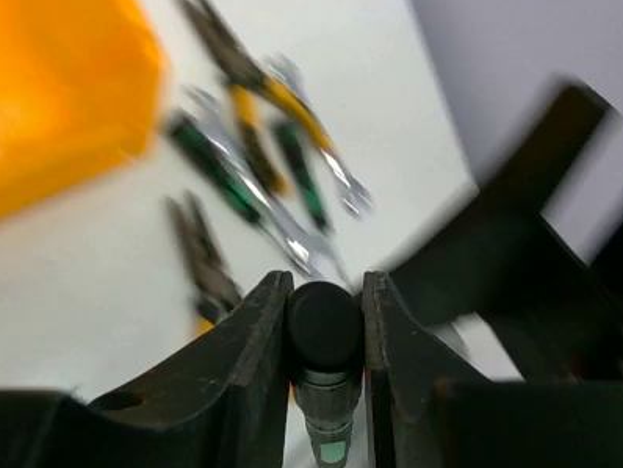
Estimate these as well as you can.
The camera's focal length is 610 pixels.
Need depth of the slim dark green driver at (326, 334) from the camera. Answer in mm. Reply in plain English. The camera sees the slim dark green driver at (326, 334) at a depth of 116 millimetres.
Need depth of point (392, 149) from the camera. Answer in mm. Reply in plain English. The camera sees point (392, 149) at a depth of 587 millimetres.
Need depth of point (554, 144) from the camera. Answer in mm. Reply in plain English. The camera sees point (554, 144) at a depth of 184 millimetres.
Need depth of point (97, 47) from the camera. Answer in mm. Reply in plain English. The camera sees point (97, 47) at a depth of 324 millimetres.
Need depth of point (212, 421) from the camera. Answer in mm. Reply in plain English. The camera sees point (212, 421) at a depth of 66 millimetres.
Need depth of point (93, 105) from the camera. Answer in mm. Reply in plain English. The camera sees point (93, 105) at a depth of 349 millimetres.
